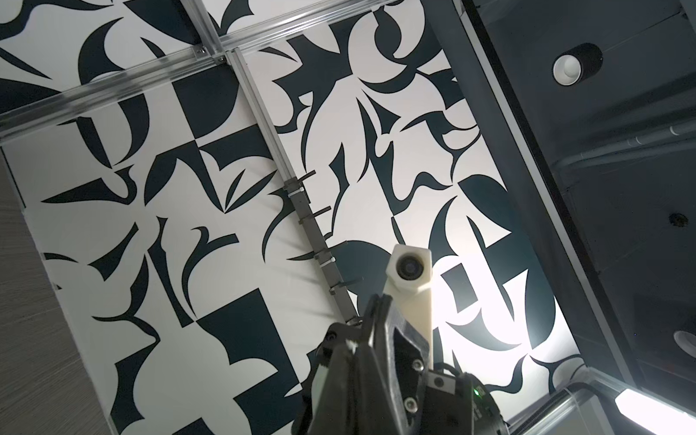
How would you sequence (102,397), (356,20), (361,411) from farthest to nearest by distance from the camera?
(356,20) > (102,397) > (361,411)

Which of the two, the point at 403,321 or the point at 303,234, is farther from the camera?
the point at 303,234

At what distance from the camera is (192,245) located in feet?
2.04

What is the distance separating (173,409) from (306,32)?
81.8 cm

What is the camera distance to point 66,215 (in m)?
0.59

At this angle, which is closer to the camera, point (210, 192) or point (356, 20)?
point (210, 192)

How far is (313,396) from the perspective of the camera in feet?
0.25

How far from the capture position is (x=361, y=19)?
698mm

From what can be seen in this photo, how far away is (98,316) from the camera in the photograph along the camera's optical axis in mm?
593

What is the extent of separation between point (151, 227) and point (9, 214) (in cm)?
20.1

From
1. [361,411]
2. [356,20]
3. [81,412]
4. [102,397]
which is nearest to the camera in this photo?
[361,411]

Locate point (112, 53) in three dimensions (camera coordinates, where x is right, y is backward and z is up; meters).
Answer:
(-0.447, -0.534, 0.293)

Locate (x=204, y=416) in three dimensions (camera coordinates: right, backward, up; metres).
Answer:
(-0.290, -0.613, -0.373)

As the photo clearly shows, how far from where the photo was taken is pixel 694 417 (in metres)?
0.52

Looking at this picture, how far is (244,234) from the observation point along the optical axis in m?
0.64

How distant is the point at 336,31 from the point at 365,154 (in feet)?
0.96

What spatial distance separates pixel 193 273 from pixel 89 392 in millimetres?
228

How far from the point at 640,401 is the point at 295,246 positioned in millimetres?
751

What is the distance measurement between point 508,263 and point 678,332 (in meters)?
1.71

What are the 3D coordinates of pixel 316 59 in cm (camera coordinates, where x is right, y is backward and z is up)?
(-7.5, -67.8, 35.7)

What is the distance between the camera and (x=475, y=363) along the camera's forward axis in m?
0.71

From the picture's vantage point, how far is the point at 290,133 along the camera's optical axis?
0.66 meters

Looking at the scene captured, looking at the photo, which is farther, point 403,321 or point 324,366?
point 403,321
